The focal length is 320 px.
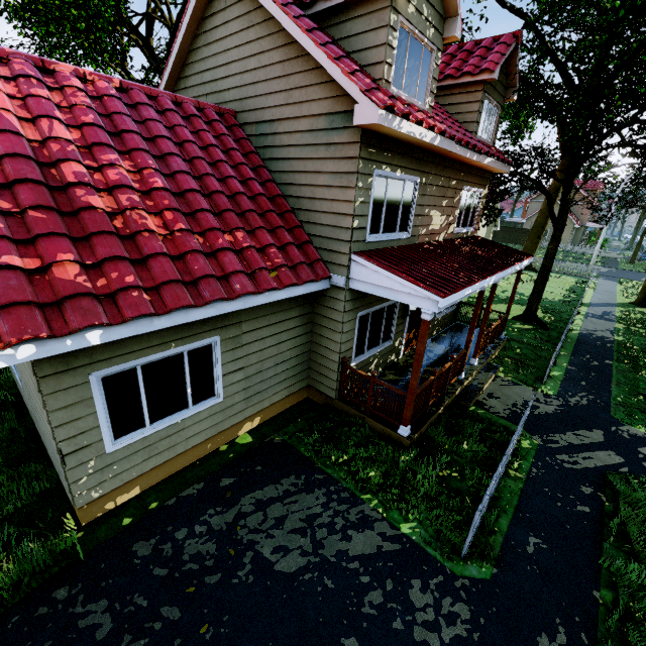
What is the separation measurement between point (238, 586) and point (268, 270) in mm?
4805

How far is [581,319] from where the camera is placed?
16625 millimetres

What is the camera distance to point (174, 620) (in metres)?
3.95

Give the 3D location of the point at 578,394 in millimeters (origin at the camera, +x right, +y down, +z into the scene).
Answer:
(7724, 2148, 9750)

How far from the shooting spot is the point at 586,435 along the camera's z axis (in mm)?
7965

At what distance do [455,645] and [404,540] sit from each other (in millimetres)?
1300

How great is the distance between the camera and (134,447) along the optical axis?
17.1 ft

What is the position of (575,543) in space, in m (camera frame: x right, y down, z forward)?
(4.19, 3.65, 5.35)

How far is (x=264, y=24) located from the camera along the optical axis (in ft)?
21.5

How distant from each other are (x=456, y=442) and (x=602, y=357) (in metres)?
9.25

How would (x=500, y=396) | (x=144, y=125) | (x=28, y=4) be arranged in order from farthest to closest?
(x=28, y=4), (x=500, y=396), (x=144, y=125)

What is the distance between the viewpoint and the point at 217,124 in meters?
7.09

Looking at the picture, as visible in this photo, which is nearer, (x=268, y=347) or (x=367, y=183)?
(x=367, y=183)

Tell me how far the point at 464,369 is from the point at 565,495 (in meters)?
3.94

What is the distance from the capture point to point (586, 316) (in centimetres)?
1716

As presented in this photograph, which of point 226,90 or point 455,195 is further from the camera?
point 455,195

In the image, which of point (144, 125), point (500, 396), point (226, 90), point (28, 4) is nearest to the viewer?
point (144, 125)

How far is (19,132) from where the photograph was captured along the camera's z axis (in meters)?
4.35

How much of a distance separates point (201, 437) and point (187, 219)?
158 inches

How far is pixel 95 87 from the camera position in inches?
222

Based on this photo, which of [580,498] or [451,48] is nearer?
[580,498]

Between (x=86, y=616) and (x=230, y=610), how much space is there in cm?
171

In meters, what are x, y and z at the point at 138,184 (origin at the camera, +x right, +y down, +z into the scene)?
(-2.95, -2.22, 5.18)
